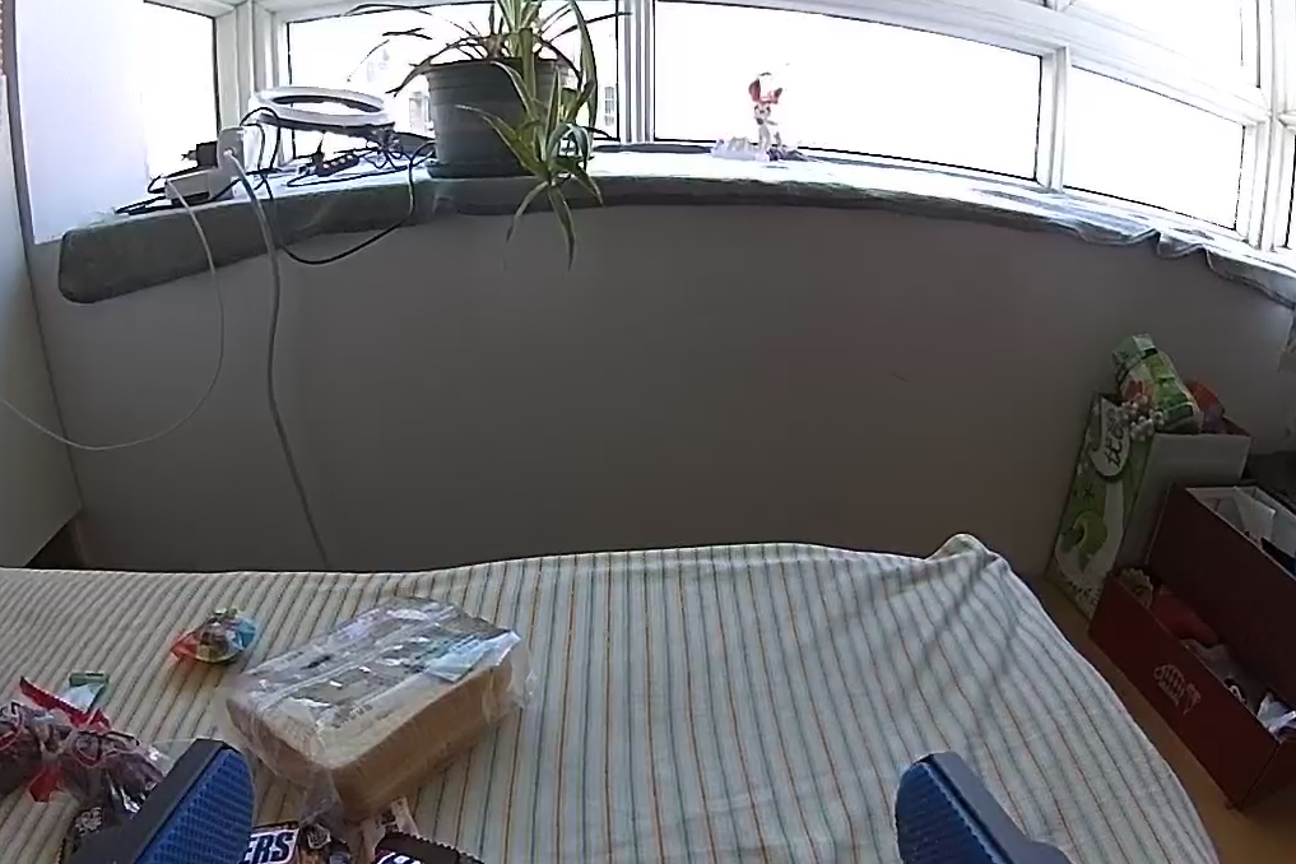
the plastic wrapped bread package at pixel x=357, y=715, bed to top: 4.1 centimeters.
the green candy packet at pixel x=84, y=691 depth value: 33.9 centimeters.
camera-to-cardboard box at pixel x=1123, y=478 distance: 70.7 centimeters.
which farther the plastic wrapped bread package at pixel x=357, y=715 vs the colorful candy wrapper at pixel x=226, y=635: The colorful candy wrapper.
